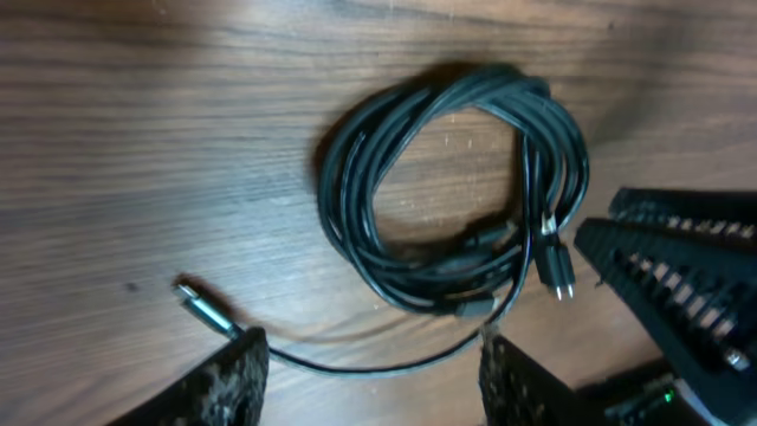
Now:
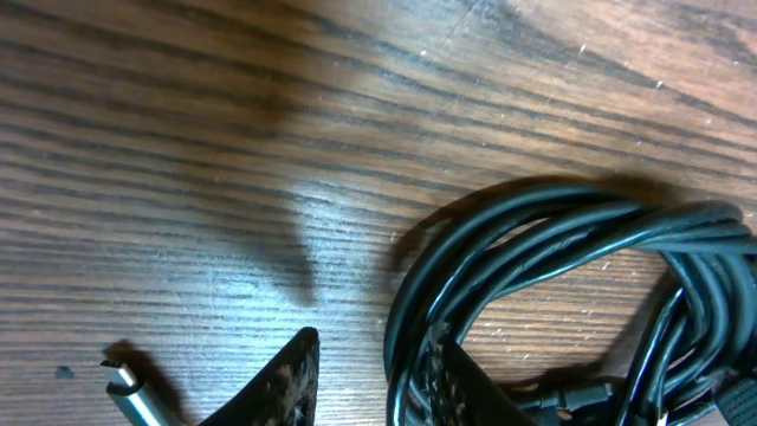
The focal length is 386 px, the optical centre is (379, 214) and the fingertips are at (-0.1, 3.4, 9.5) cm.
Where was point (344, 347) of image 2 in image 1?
[308, 237]
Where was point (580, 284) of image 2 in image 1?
[457, 160]
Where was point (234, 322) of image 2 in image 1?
[231, 232]
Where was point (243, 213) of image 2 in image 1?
[215, 156]
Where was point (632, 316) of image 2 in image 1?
[507, 177]
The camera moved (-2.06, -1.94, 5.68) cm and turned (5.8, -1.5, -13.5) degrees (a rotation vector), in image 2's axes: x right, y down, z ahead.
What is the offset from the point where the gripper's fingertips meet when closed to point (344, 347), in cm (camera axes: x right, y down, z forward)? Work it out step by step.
Same point in image 1: (308, 237)
Lens distortion: small
With the camera's turn undone = (308, 237) rotated by (-5.8, 1.5, 13.5) degrees = (310, 260)
Shift in y = 260 - 347 = -87 px
Pixels from centre = 260 - 214 = 46 px
Depth = (focal length · move down - pixels from centre · move ahead) / shift = (386 · (-1.94) - 46 · 5.68) / (-87) = (-748.84 - 261.28) / (-87) = -1010.12 / (-87) = 11.6 cm
Right of the camera = (x - centre x) · depth / focal length = (344 - 379) · 11.6 / 386 = -1.1 cm
Down from the camera = (y - centre y) · depth / focal length = (347 - 214) · 11.6 / 386 = 4.0 cm
Offset = (right, down, depth) - fingertips = (-1.1, 4.0, 11.6) - (-0.1, 3.4, 9.5) = (-1.0, 0.6, 2.1) cm
Between the fingers? no
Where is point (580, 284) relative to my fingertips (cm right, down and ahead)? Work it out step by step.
Same point in image 1: (457, 160)
Lens distortion: small
With the camera's turn undone = (457, 160) rotated by (-5.8, 1.5, 13.5) degrees = (473, 220)
Shift in x = 473 - 580 = -107 px
Pixels from centre = 473 - 379 = 94 px
Depth = (focal length · move right - pixels from centre · move ahead) / shift = (386 · (-2.06) - 94 · 5.68) / (-107) = (-795.16 - 533.92) / (-107) = -1329.08 / (-107) = 12.4 cm
Right of the camera = (x - centre x) · depth / focal length = (580 - 379) · 12.4 / 386 = 6.5 cm
Down from the camera = (y - centre y) · depth / focal length = (284 - 214) · 12.4 / 386 = 2.2 cm
Offset = (right, down, depth) - fingertips = (6.5, 2.2, 12.4) - (-0.1, 3.4, 9.5) = (6.6, -1.2, 2.9) cm
Between the fingers? no
